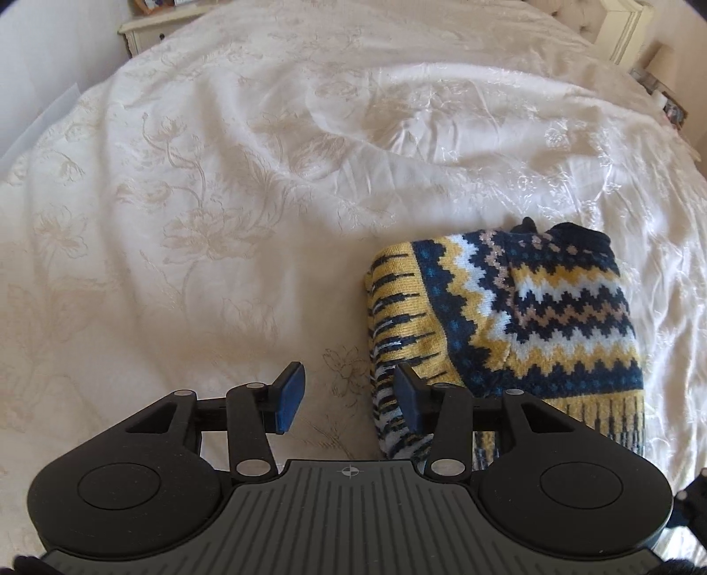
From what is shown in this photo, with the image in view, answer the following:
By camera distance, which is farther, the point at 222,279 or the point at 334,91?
the point at 334,91

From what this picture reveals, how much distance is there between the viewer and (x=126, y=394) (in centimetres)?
15.9

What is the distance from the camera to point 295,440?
173mm

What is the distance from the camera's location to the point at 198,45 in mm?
404

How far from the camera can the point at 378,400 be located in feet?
0.595

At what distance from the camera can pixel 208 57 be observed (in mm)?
366

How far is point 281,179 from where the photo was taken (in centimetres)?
24.7

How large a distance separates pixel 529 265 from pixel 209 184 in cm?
27.1

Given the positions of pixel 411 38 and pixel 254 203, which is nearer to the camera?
pixel 254 203

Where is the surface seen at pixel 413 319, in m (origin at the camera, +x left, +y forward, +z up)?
(-0.036, 0.182, -0.014)

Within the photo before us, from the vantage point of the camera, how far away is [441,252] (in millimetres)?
205

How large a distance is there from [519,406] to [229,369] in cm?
15.7

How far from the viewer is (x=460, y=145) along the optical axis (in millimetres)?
310

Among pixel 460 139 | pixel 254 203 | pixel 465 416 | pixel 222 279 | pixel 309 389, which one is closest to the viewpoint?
pixel 465 416

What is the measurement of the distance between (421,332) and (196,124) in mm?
309

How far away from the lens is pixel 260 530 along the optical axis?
4.4cm

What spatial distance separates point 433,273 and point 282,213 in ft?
0.397

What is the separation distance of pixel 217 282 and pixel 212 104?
0.236 metres

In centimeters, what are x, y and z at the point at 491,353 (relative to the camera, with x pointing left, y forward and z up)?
(-8.4, 18.0, -3.5)

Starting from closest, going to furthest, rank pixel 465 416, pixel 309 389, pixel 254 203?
pixel 465 416 → pixel 309 389 → pixel 254 203

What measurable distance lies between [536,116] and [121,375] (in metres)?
0.587

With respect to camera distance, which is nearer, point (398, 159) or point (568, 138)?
point (398, 159)

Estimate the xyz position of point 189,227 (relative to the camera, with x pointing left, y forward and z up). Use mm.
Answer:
(128, 238, 54)
